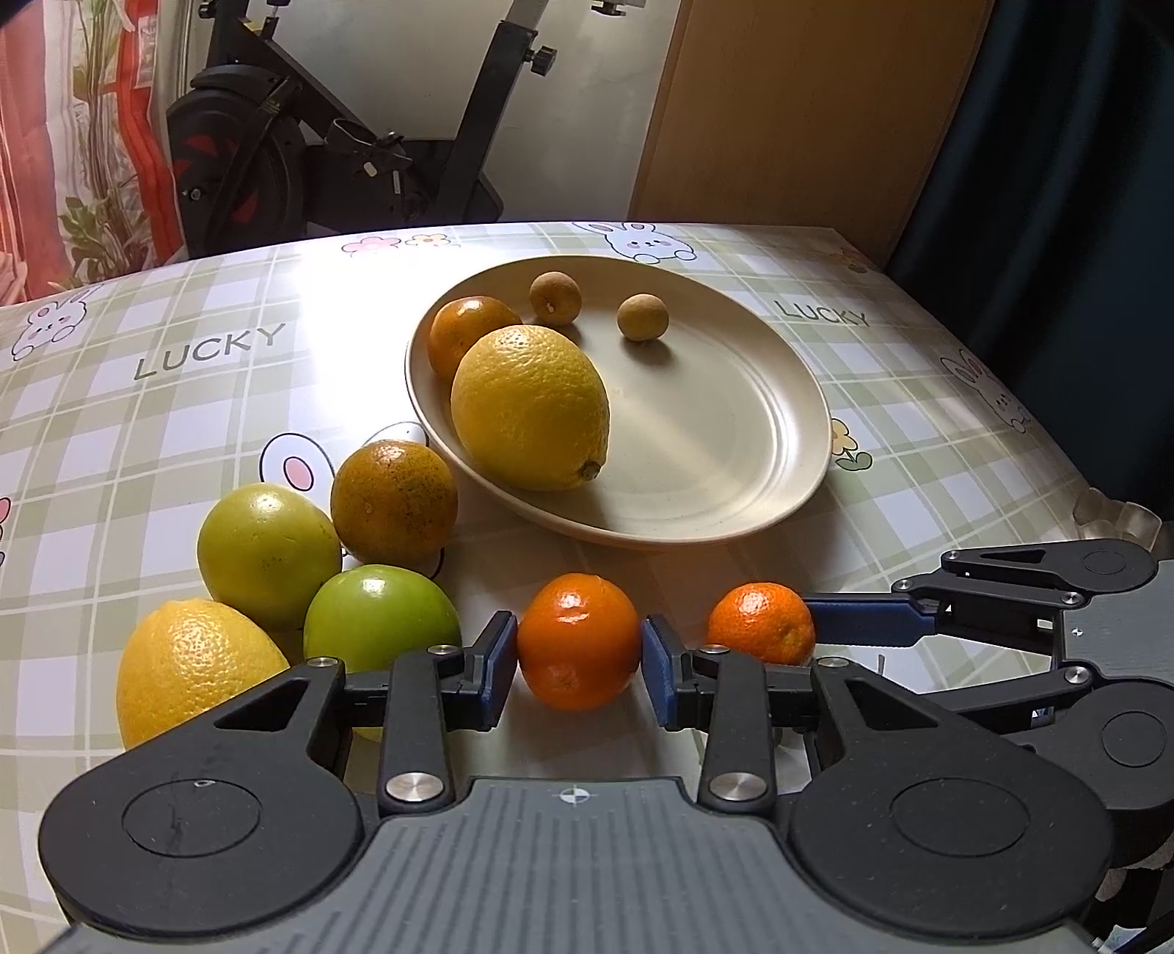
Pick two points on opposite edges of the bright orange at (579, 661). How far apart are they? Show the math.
True span ≈ 3.7 cm
Opposite edges: (579, 573), (579, 711)
Span in pixels = 711 - 573 = 138 px
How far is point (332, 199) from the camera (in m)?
0.86
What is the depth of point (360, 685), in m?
0.09
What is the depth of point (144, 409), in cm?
20.2
